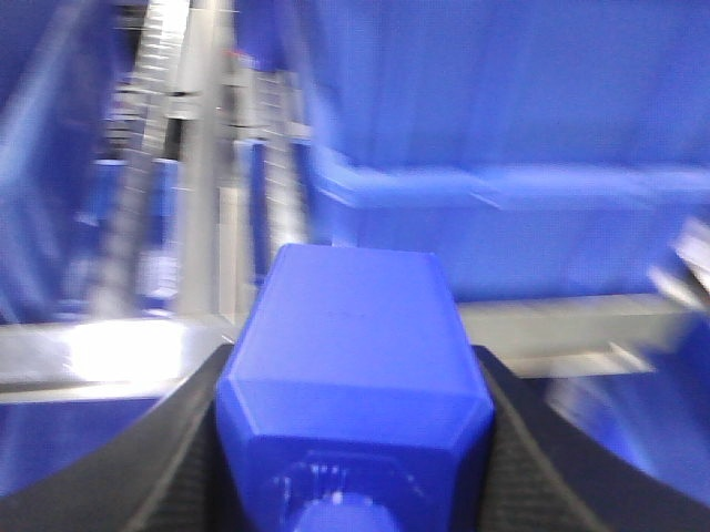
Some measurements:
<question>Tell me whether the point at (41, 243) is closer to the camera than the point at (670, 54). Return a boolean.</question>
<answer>False</answer>
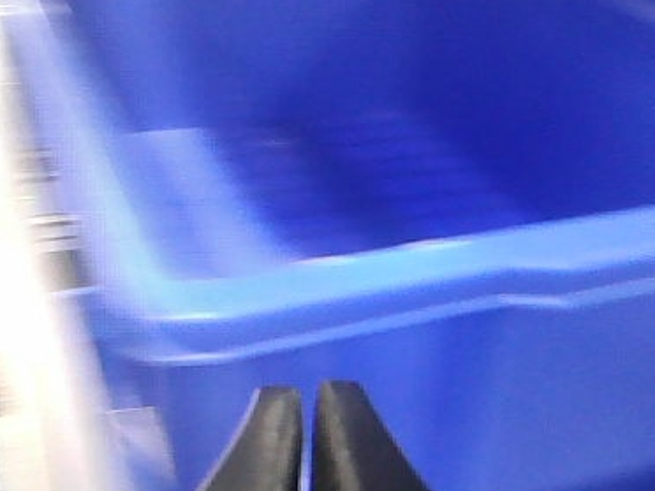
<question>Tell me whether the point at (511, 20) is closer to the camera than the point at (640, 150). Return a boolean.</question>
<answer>False</answer>
